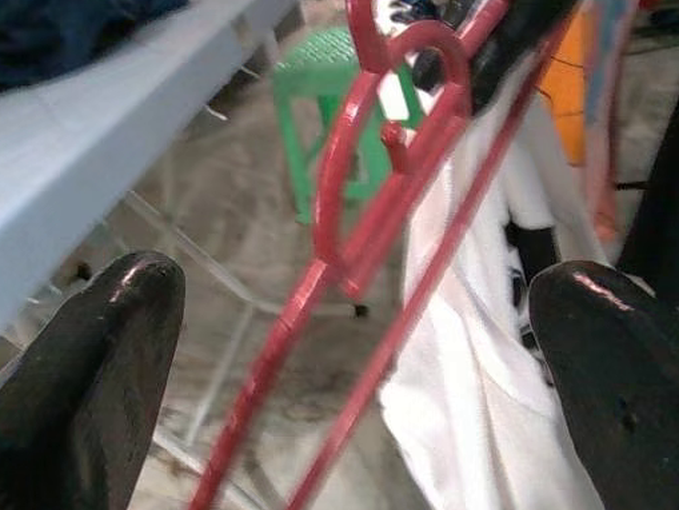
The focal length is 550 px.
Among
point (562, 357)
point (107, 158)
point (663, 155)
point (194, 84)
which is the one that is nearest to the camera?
point (562, 357)

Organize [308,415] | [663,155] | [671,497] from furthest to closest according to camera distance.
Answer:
[308,415] > [663,155] > [671,497]

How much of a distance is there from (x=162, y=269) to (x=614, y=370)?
0.071 m

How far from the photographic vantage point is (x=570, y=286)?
0.294 ft

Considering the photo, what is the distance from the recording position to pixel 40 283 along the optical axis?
0.313 m

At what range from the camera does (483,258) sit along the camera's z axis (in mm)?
285

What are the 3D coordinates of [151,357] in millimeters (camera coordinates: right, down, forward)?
(-29, 16, 81)

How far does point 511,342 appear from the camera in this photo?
0.278 m

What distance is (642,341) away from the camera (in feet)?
0.235

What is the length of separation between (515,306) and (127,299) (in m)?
0.241

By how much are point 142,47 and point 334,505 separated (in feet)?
2.445

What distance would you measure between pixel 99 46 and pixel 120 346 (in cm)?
56.4

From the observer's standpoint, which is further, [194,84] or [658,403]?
[194,84]

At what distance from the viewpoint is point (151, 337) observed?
8.1cm

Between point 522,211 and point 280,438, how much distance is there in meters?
0.814

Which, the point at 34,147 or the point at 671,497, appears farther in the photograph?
the point at 34,147

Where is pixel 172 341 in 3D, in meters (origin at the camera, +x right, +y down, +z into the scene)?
(-0.029, 0.015, 0.094)

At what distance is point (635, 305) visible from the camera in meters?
0.077

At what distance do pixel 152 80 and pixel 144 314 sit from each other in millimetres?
400

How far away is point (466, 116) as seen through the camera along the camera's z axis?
17.4 centimetres

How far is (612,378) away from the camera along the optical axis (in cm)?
7.7

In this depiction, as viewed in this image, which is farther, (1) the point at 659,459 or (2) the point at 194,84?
(2) the point at 194,84

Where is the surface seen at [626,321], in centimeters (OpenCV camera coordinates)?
(3.9, 0.9, 7.5)
